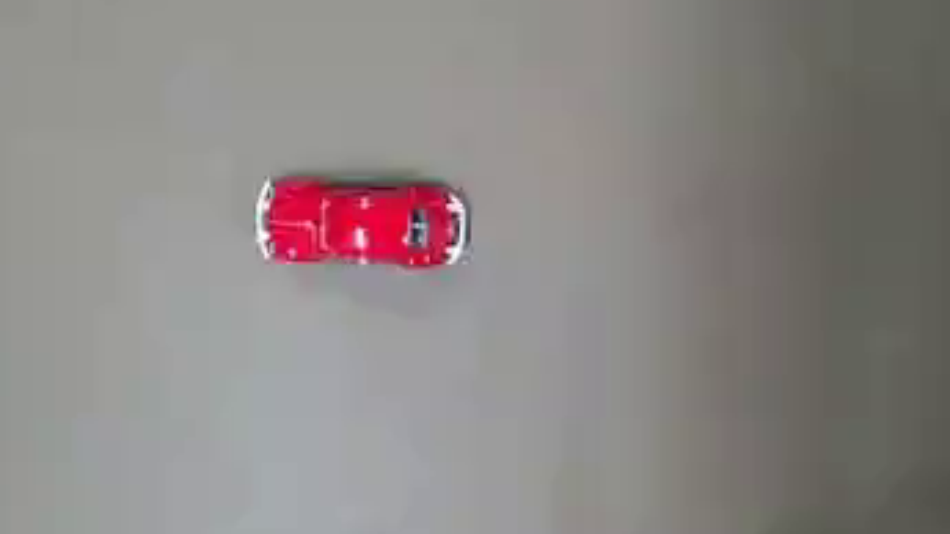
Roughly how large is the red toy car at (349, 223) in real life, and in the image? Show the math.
Physical span ≈ 11.8 cm
Edge pixels: (256, 221), (466, 226)
Span in pixels = sqrt((466 - 256)^2 + (226 - 221)^2) = 210 px
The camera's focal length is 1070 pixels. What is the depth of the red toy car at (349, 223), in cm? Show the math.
Depth = focal length * physical span / span in pixels = 1070 * 11.8 / 210 = 60.1 cm
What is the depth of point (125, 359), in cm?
63.0
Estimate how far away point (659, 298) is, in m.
0.62
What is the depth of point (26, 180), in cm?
61.3
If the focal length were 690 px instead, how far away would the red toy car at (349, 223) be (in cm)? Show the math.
Depth = focal length * physical span / span in pixels = 690 * 11.8 / 210 = 38.8 cm
